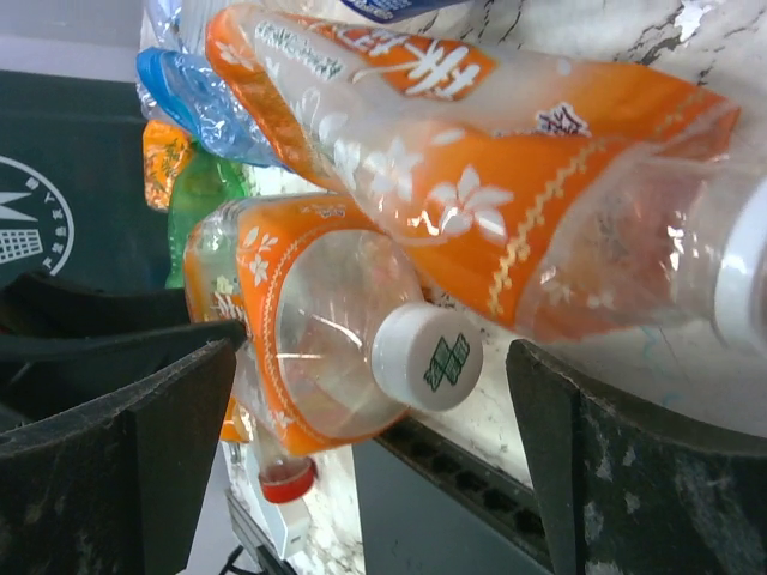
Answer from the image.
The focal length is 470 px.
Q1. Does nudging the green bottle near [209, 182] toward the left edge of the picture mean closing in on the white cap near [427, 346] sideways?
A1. no

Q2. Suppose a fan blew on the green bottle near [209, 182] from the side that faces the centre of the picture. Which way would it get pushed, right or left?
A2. left

